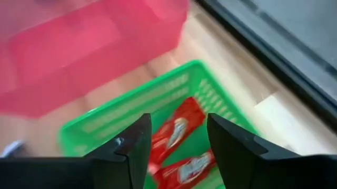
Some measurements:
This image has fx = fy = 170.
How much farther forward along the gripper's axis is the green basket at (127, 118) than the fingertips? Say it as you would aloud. Seven centimetres
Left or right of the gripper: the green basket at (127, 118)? Left
